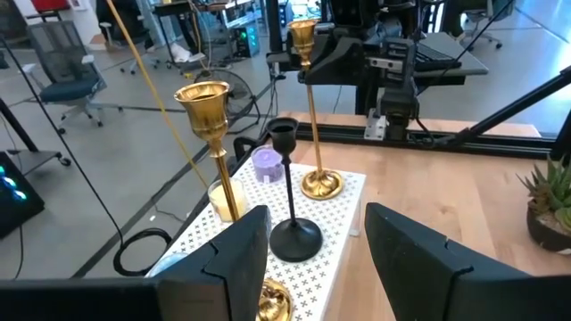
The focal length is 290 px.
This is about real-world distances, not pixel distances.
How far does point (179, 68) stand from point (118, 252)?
3.70 meters

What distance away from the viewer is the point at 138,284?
3.5cm

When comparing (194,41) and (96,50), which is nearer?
(194,41)

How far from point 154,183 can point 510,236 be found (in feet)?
7.18

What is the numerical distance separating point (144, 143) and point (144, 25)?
289.6cm

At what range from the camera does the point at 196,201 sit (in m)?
1.96

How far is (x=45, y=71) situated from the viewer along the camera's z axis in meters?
3.08

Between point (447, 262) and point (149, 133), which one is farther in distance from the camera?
point (149, 133)

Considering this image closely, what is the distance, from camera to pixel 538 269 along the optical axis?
0.46 metres

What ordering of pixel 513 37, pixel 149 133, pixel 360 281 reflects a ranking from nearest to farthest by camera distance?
pixel 360 281, pixel 149 133, pixel 513 37

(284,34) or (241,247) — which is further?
(284,34)

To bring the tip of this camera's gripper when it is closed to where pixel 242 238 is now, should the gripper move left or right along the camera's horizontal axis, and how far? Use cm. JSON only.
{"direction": "left", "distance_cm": 2.2}

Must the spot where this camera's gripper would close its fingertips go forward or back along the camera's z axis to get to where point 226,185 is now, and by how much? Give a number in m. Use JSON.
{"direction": "forward", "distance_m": 0.106}

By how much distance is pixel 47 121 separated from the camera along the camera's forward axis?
325.5 centimetres

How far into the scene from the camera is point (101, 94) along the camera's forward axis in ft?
12.98

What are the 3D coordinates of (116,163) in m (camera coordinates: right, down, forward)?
(-1.478, 0.002, 2.471)

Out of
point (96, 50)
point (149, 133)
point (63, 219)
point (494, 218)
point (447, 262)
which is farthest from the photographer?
point (96, 50)

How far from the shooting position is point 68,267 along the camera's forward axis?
5.159 ft

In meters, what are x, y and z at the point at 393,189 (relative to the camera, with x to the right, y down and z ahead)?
(0.234, 0.058, 0.644)

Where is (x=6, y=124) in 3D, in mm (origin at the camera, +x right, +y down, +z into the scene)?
(-2842, -395, 2891)

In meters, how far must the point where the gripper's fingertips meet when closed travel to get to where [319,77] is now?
0.27

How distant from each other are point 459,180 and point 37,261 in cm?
212.8

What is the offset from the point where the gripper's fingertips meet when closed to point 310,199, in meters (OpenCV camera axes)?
(0.024, 0.036, 0.331)

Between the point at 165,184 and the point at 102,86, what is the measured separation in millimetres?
1876

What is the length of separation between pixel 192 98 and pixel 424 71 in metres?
1.09

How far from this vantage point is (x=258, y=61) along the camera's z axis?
4.59 metres

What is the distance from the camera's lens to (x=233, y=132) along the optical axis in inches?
109.87
